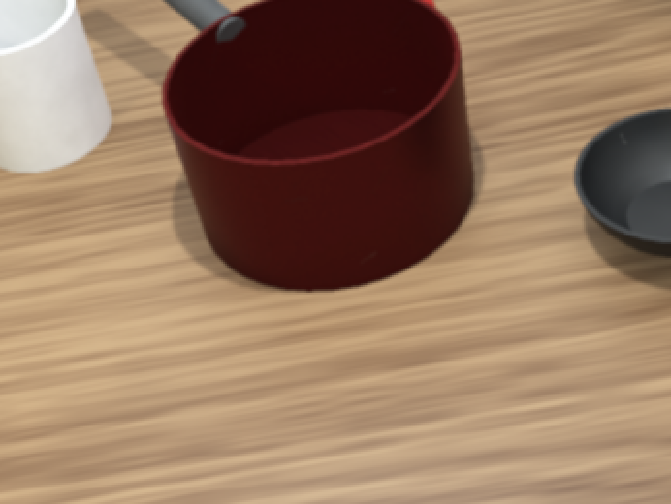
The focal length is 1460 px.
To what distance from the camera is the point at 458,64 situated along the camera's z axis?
0.792m

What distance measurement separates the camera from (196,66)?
861mm

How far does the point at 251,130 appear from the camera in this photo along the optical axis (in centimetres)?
91.8

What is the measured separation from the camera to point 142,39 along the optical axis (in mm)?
1043

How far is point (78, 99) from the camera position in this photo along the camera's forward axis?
929 millimetres

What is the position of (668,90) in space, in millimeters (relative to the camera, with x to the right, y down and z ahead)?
(204, -99, 899)

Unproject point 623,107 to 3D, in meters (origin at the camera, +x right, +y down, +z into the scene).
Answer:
(0.175, -0.088, 0.894)

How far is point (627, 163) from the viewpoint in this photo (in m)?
0.831

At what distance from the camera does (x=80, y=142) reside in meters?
0.944

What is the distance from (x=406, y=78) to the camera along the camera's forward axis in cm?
89.6
